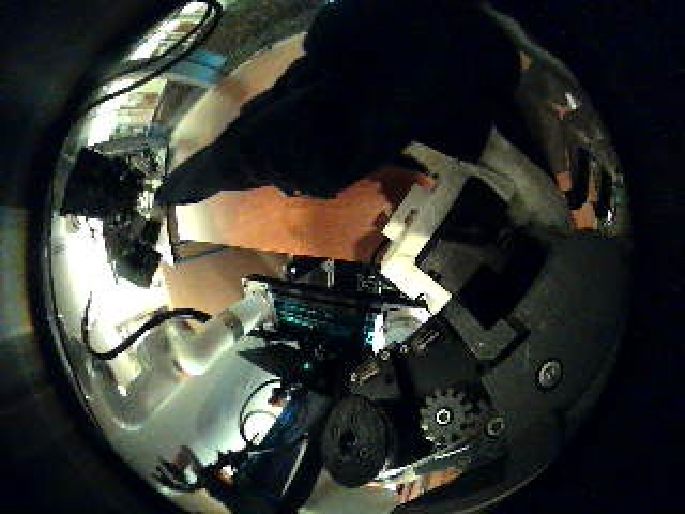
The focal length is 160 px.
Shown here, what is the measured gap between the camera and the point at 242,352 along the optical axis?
403 millimetres

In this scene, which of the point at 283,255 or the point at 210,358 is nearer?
the point at 210,358

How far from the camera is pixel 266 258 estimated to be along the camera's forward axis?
1427 mm

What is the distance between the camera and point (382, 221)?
27.0 centimetres

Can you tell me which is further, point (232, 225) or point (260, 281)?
point (260, 281)

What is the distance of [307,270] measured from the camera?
1.833 ft

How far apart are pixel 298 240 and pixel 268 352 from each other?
1.323ft

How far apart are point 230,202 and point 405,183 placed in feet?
1.445

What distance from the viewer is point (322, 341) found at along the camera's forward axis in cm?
46.7

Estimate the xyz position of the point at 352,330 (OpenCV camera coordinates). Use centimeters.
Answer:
(4.2, 21.4, 41.6)

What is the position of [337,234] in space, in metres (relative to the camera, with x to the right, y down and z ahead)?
(0.000, -0.035, 0.306)

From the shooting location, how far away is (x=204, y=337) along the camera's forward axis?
297 mm

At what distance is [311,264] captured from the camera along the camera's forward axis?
1.987 ft

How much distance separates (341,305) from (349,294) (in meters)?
0.036

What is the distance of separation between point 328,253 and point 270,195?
18.7 centimetres

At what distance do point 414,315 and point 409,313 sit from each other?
0.46 inches

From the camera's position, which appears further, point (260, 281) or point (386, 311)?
point (260, 281)

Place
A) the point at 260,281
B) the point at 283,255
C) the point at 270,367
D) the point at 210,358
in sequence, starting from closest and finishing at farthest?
the point at 210,358 < the point at 270,367 < the point at 260,281 < the point at 283,255

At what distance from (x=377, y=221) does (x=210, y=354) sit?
0.482 meters

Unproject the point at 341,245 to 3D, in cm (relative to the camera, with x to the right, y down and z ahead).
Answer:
(0.9, -1.5, 30.9)

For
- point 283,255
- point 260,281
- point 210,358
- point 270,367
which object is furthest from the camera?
point 283,255

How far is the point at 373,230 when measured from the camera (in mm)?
280

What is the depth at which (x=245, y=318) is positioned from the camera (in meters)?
0.406
